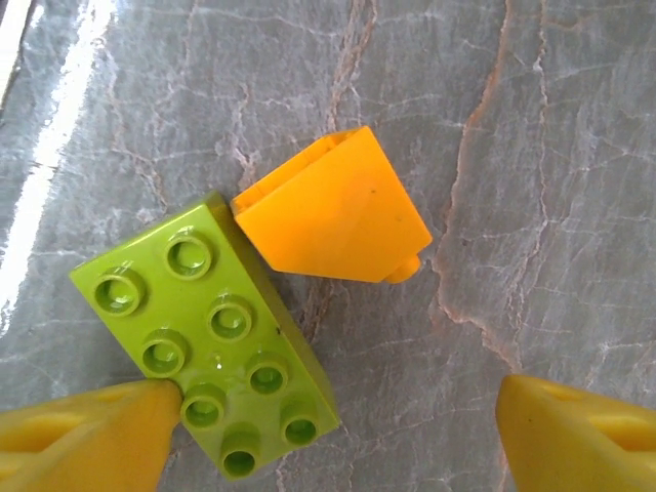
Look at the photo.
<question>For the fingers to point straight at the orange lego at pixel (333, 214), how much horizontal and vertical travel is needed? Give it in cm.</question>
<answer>0.0 cm to the left and 4.3 cm up.</answer>
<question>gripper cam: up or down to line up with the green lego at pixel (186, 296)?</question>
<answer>The gripper should go up.</answer>
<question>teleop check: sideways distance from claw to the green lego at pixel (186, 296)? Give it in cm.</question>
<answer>About 3.1 cm to the left.</answer>
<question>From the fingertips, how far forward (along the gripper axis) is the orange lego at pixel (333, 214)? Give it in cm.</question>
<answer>Estimated 0.5 cm.</answer>
